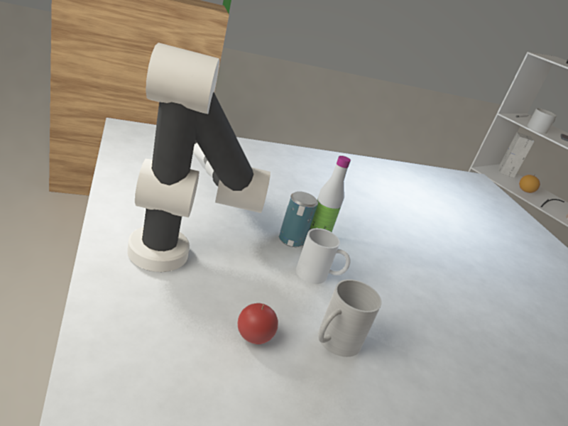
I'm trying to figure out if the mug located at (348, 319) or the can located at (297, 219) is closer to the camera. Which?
the mug
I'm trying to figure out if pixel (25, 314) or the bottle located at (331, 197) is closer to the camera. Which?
the bottle located at (331, 197)
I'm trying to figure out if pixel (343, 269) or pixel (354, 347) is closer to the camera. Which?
pixel (354, 347)
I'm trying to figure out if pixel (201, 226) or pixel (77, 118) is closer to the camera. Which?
pixel (201, 226)
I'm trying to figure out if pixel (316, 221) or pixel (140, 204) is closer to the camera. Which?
pixel (140, 204)
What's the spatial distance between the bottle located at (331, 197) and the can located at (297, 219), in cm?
9.1 centimeters
